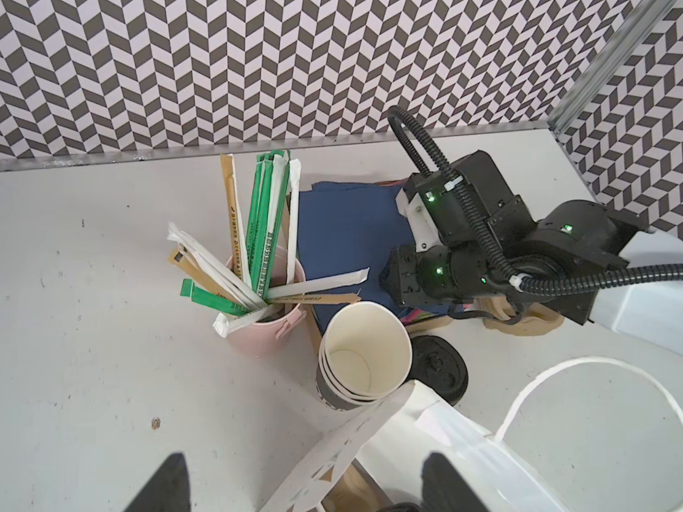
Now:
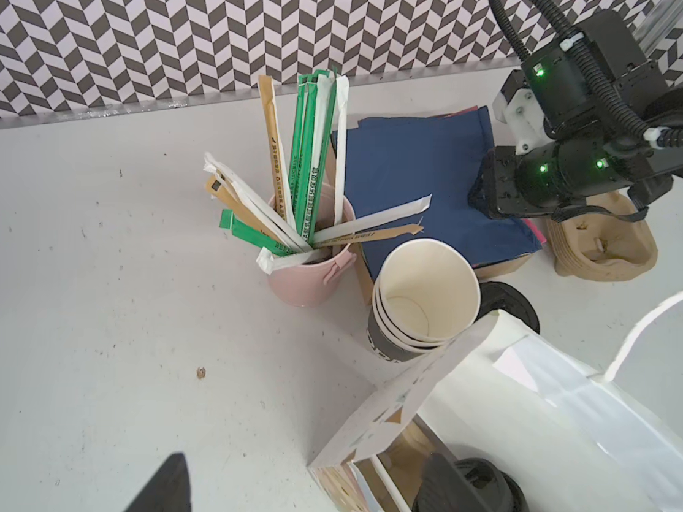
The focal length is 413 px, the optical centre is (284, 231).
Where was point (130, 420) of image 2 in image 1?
[83, 473]
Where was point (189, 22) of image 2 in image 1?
[157, 85]
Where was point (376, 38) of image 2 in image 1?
[329, 107]
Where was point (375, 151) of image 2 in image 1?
[326, 214]
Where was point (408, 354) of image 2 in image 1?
[350, 405]
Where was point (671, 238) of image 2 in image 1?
hidden
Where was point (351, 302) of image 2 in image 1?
[302, 352]
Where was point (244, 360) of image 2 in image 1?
[198, 409]
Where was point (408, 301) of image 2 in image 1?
[353, 353]
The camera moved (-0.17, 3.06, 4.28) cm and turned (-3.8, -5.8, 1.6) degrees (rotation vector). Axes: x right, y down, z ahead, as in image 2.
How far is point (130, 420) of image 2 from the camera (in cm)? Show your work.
Same point in image 1: (83, 473)
Lens distortion: small, but non-square pixels can throw off triangulation
Estimated depth ~ 43.6 cm
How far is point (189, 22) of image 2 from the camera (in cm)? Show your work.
Same point in image 1: (157, 85)
Lens distortion: small, but non-square pixels can throw off triangulation
Estimated depth ~ 54.9 cm
